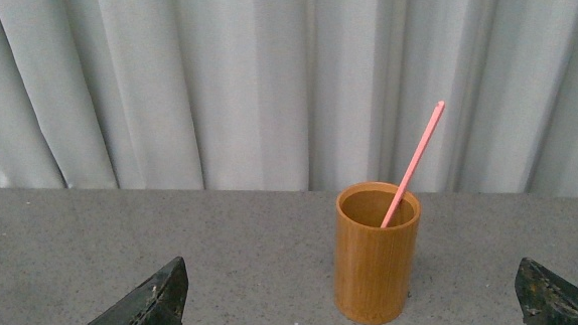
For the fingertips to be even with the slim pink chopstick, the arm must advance 30.0 cm.
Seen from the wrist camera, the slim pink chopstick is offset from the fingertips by 11.7 cm right.
